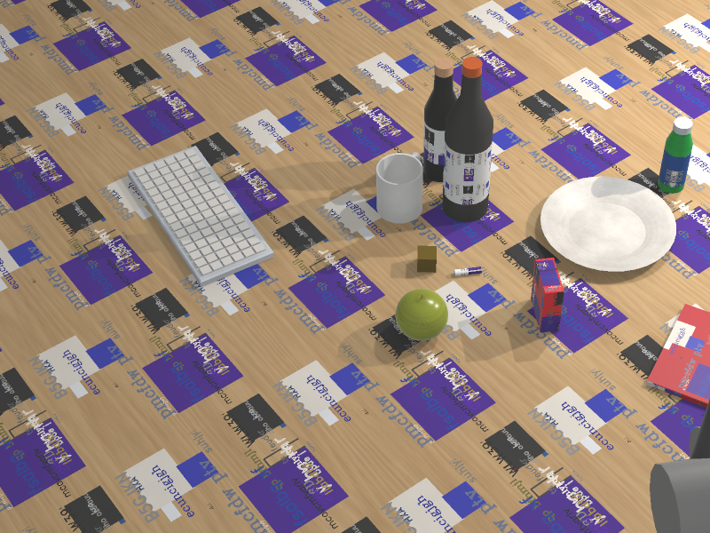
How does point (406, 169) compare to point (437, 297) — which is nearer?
point (437, 297)

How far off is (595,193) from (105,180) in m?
0.834

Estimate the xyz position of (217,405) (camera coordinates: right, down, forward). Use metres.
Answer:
(-0.201, 0.204, 1.971)

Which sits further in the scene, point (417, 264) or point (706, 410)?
point (417, 264)

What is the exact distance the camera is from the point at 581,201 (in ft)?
7.334

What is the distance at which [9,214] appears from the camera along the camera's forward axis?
2258mm

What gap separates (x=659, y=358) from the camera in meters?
2.000

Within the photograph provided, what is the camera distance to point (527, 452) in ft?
6.236

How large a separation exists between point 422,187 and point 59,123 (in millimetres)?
691

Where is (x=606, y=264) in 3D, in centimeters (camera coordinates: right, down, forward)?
(39.9, -0.4, 212.8)

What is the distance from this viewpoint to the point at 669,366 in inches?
78.31

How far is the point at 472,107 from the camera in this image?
2.065 meters

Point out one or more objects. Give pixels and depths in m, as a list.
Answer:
- bottle (437, 119): 2.187 m
- mug (399, 187): 2.162 m

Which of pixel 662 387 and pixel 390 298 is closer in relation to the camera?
pixel 662 387

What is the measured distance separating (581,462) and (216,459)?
1.690 ft

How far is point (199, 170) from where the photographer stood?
7.546 ft

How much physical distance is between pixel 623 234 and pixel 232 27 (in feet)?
2.927

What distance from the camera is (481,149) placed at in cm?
210.8
